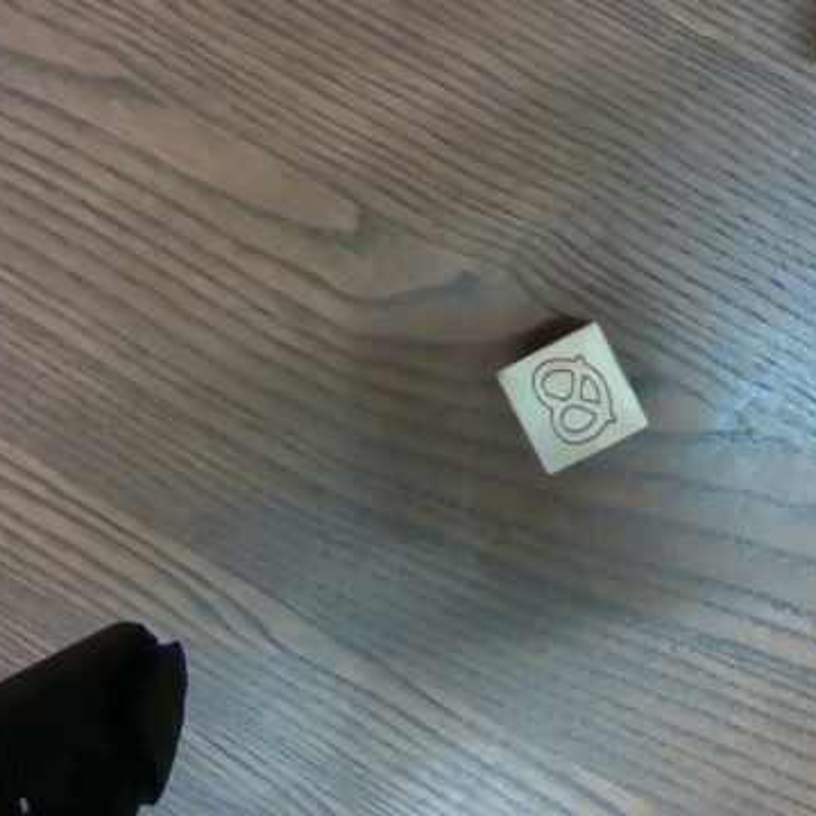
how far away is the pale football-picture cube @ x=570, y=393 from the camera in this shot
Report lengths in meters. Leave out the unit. 0.190
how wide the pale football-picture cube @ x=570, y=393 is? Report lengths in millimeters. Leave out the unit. 29
